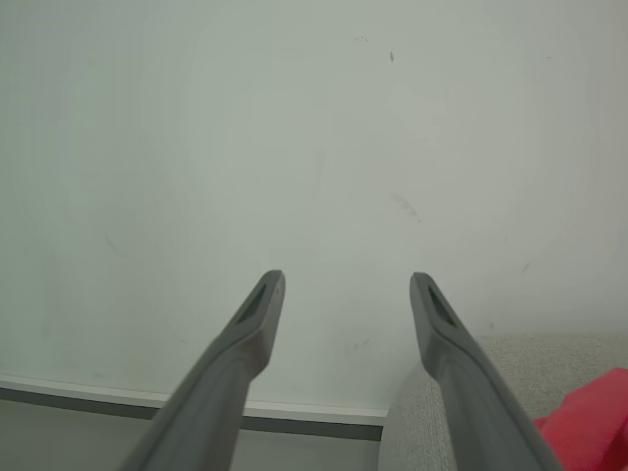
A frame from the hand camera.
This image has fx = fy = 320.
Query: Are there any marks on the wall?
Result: Yes, it has a few small dark marks and faint scuffs.
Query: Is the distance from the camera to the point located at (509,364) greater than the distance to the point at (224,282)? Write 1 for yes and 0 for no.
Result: 0
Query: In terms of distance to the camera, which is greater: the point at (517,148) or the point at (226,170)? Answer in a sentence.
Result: When the point at (517,148) and the point at (226,170) are compared by camera distance, the farther is the point at (226,170).
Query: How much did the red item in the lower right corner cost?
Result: Can't tell from the photo.
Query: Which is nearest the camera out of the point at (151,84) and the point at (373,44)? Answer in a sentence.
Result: Depth-wise, of the point at (151,84) and the point at (373,44), the nearer is the point at (373,44).
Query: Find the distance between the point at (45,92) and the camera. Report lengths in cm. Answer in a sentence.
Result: The point at (45,92) lies at roughly 45.0 cm from the camera.
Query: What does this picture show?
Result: Two grey gripper fingers point toward a plain pale wall, with a rounded grey textured surface and part of something bright red at the lower right.
